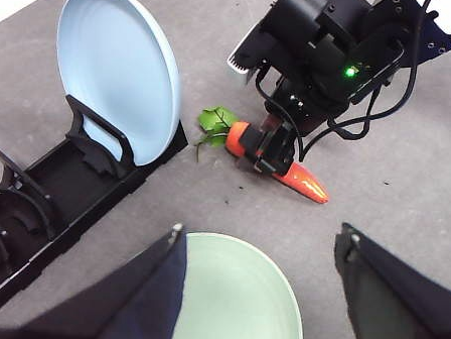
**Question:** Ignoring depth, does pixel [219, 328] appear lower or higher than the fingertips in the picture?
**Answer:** lower

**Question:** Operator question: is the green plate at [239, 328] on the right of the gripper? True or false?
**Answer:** false

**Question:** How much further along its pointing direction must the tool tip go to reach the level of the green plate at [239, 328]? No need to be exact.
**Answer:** 22cm

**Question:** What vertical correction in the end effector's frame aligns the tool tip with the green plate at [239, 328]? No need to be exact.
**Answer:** down 23cm

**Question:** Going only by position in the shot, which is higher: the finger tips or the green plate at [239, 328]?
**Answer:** the finger tips

